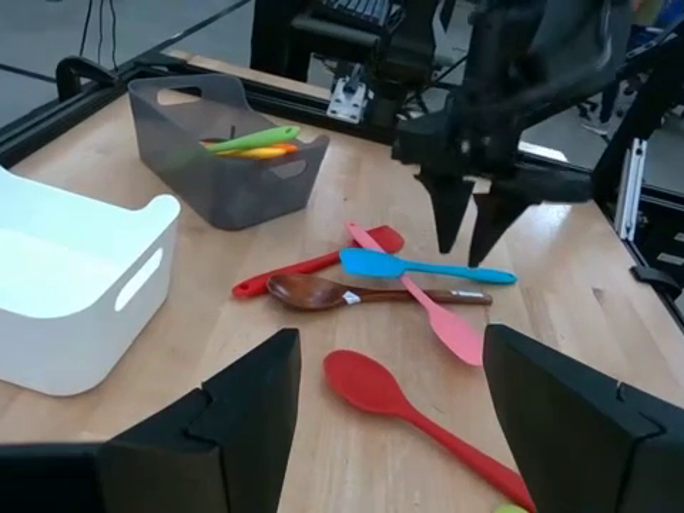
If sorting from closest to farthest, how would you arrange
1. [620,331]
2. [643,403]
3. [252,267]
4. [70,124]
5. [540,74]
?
[643,403], [540,74], [252,267], [620,331], [70,124]

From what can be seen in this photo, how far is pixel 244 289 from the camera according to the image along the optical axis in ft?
1.288

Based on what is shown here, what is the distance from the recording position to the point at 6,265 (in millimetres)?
355

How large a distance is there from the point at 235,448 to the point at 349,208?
1.574ft

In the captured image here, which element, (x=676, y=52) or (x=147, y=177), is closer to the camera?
(x=147, y=177)

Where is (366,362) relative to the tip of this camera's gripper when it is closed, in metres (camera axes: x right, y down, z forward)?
(0.008, 0.060, 0.237)

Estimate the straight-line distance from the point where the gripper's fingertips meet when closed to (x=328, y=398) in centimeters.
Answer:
23.5

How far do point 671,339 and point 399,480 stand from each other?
0.361 metres

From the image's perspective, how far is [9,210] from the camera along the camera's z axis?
370mm

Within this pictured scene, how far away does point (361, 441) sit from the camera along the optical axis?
30.8cm

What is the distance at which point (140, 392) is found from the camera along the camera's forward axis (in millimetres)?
301

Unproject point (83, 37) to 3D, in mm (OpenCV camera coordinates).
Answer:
(-1758, -1486, 3132)

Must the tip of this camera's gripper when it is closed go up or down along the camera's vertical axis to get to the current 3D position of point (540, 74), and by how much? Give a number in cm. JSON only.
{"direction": "up", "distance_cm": 14.0}

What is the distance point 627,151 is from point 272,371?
74.9cm

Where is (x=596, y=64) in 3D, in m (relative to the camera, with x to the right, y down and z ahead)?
(0.159, -0.120, 0.285)

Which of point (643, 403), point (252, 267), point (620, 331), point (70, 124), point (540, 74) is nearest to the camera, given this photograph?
point (643, 403)

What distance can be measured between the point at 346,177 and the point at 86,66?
370 mm

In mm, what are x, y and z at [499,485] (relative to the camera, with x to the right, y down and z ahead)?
(103, 150, 298)

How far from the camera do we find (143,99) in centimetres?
46.1

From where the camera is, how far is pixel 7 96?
92.11 inches

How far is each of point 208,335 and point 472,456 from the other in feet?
0.680

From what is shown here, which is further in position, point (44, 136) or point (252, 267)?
point (44, 136)

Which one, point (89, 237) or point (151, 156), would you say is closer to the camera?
point (89, 237)

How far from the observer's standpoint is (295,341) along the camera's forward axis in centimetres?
9.8

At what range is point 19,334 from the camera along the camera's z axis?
0.245m

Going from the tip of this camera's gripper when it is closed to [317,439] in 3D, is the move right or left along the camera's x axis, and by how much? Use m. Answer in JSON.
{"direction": "left", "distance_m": 0.027}

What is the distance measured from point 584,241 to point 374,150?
0.312 metres
